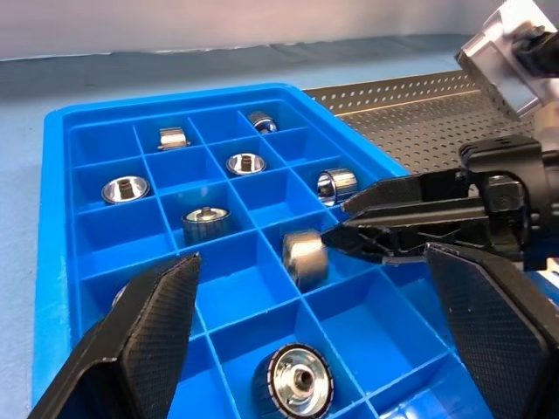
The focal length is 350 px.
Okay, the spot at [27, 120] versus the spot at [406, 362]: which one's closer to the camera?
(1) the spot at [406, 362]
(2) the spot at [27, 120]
(1)
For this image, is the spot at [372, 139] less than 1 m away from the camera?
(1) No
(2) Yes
(2)
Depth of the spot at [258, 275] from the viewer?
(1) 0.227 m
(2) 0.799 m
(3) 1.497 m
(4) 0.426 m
(1)
